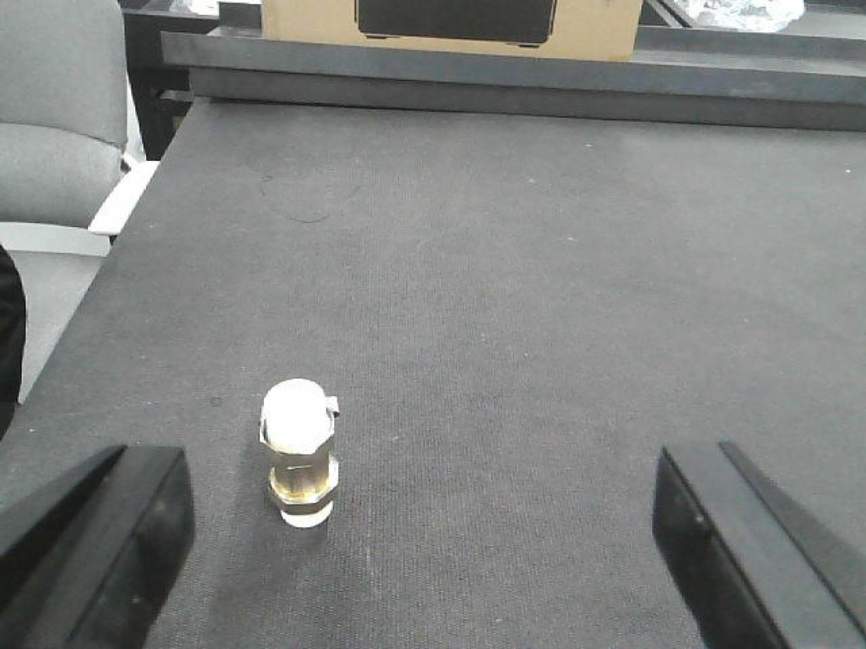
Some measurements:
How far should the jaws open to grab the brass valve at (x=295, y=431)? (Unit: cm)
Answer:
About 3.5 cm.
